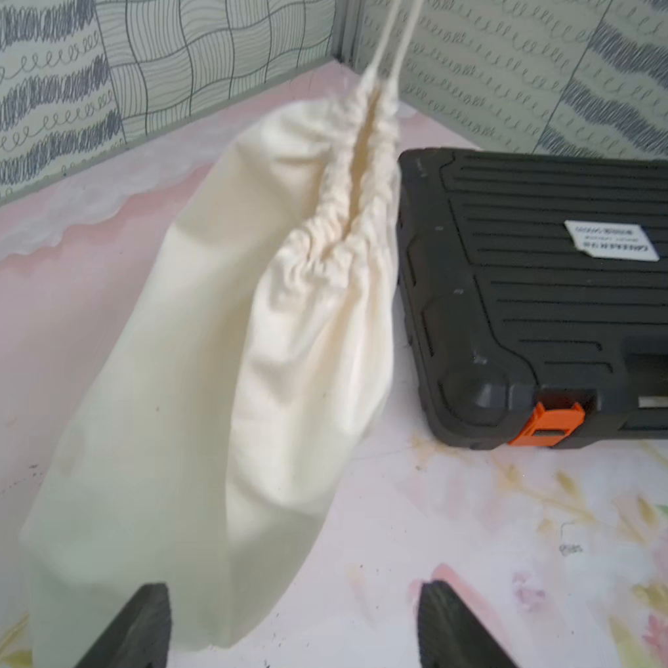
[INFO] range to the case from gripper tips: 0.371 metres
